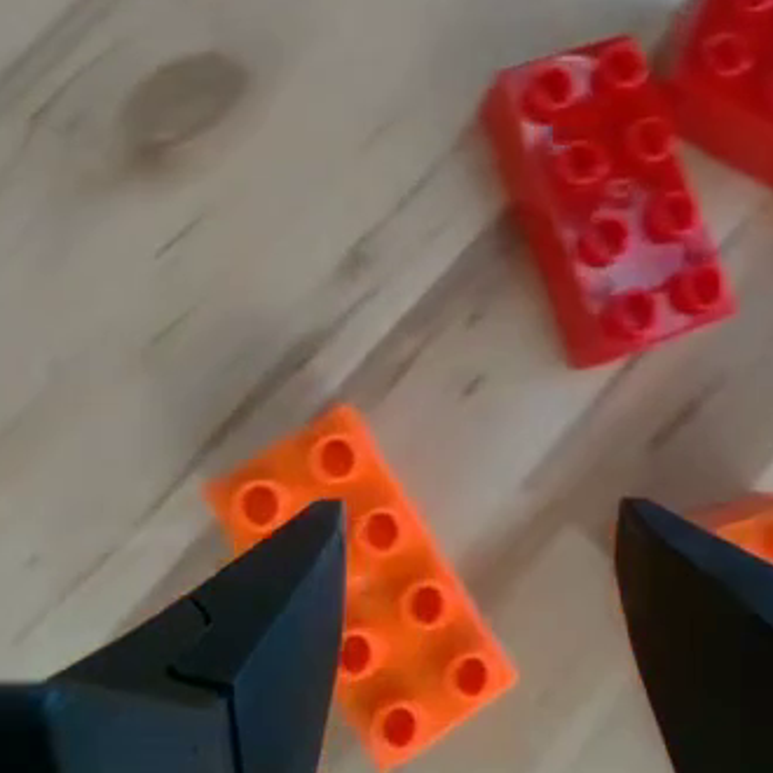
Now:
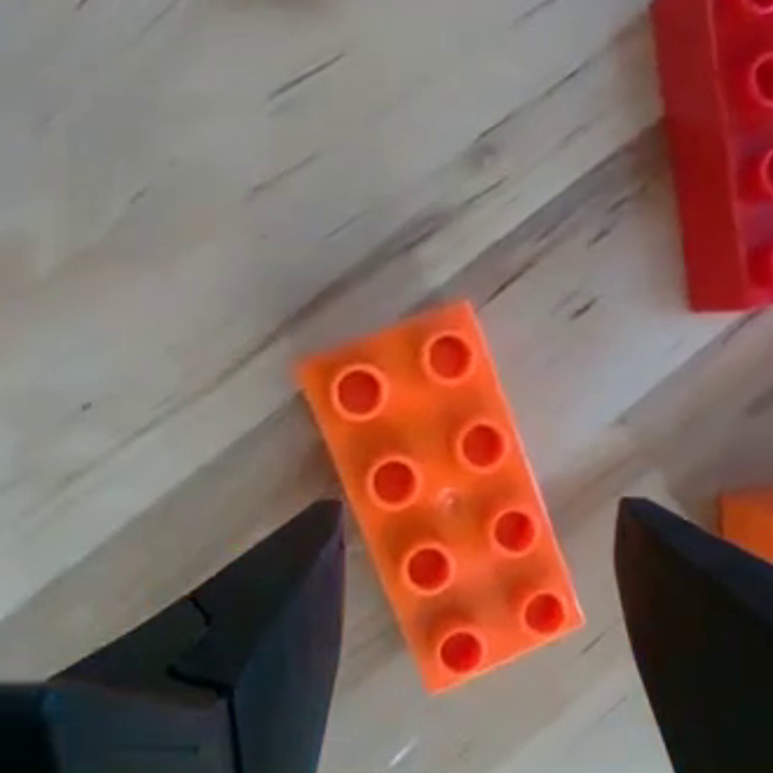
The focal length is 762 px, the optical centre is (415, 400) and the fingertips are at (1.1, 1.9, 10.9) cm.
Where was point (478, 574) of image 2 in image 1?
[401, 651]
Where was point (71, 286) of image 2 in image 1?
[4, 458]
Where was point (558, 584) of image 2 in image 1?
[481, 647]
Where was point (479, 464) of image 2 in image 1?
[382, 549]
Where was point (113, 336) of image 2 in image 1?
[47, 493]
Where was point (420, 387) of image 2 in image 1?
[314, 490]
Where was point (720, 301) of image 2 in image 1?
[590, 357]
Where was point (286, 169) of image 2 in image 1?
[178, 317]
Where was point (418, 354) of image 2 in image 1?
[307, 462]
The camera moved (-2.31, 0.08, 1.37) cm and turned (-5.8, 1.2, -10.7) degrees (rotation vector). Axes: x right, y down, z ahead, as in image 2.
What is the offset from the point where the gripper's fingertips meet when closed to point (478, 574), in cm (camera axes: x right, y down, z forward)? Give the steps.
Match in image 1: (401, 651)
Lens distortion: small
Corrected for the turn = (401, 651) rotated by (5.8, -1.2, 10.7) degrees = (348, 560)
Parallax in x = 348 − 478 = -130 px
Pixels from centre = 348 − 415 = -67 px
Depth = (focal length × move right − pixels from centre × move ahead) / parallax = (762 × (-2.31) − (-67) × 1.37) / (-130) = (-1760.22 − (-91.79)) / (-130) = -1668.43 / (-130) = 12.8 cm
Right of the camera = (x − centre x) × depth / focal length = (478 − 415) × 12.8 / 762 = 1.1 cm
Down from the camera = (y − centre y) × depth / focal length = (574 − 400) × 12.8 / 762 = 2.9 cm
From the fingertips = (right, down, depth) − fingertips = (1.1, 2.9, 12.8) − (1.1, 1.9, 10.9) = (0.0, 1.0, 1.9) cm
Between the fingers? maybe
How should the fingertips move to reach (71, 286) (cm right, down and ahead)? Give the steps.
Match in image 1: (4, 458)
Lens distortion: small
Corrected for the turn = (4, 458) rotated by (5.8, -1.2, 10.7) degrees = (-14, 302)
Parallax in x = -14 − 71 = -85 px
Pixels from centre = -14 − 415 = -429 px
Depth = (focal length × move right − pixels from centre × move ahead) / parallax = (762 × (-2.31) − (-429) × 1.37) / (-85) = (-1760.22 − (-587.73)) / (-85) = -1172.49 / (-85) = 13.8 cm
Right of the camera = (x − centre x) × depth / focal length = (71 − 415) × 13.8 / 762 = -6.2 cm
Down from the camera = (y − centre y) × depth / focal length = (286 − 400) × 13.8 / 762 = -2.1 cm
From the fingertips = (right, down, depth) − fingertips = (-6.2, -2.1, 13.8) − (1.1, 1.9, 10.9) = (-7.3, -4.0, 2.9) cm
Between the fingers? no
